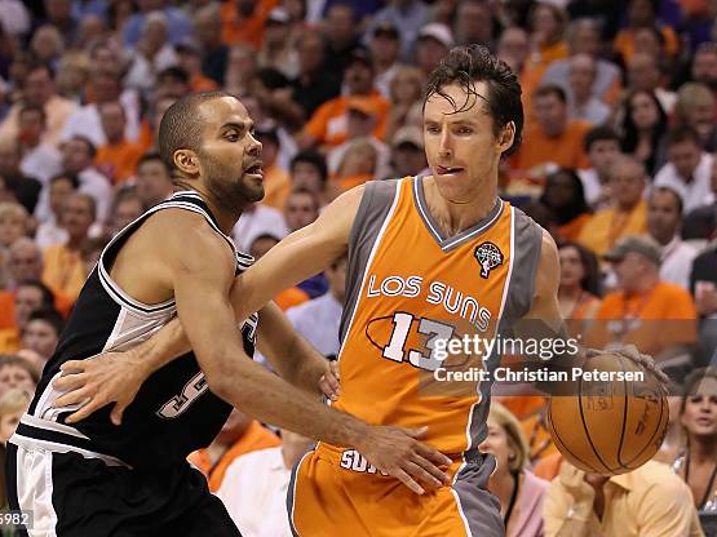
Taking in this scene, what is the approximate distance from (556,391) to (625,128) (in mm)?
11211

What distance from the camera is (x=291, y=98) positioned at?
74.5 ft

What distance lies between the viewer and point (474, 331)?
25.9ft

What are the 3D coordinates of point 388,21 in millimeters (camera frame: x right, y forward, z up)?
(259, 24251, 2158)

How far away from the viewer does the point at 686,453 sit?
1154 centimetres

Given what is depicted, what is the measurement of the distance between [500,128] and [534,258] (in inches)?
15.8

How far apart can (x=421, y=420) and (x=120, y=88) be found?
1741cm

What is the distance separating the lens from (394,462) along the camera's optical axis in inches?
297

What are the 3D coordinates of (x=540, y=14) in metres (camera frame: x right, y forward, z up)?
(1.47, 22.51, 2.05)

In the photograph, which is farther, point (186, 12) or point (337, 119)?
point (186, 12)

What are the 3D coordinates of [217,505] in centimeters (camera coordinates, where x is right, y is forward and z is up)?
(-42, 830, -71)

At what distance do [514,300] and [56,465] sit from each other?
1397 millimetres

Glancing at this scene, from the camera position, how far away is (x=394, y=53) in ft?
74.8

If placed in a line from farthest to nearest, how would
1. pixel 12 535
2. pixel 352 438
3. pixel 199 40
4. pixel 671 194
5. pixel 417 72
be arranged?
pixel 199 40 > pixel 417 72 > pixel 671 194 > pixel 12 535 > pixel 352 438

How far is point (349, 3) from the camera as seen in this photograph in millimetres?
25234

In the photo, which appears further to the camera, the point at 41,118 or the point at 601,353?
the point at 41,118

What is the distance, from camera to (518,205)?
1666 centimetres

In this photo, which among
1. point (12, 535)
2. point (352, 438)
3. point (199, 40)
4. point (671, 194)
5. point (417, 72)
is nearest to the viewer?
point (352, 438)

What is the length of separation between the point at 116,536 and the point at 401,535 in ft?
2.58

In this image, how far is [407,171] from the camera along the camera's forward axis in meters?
18.7

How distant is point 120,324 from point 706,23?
15.0m

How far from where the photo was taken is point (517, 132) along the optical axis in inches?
321

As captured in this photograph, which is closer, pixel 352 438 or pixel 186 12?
pixel 352 438
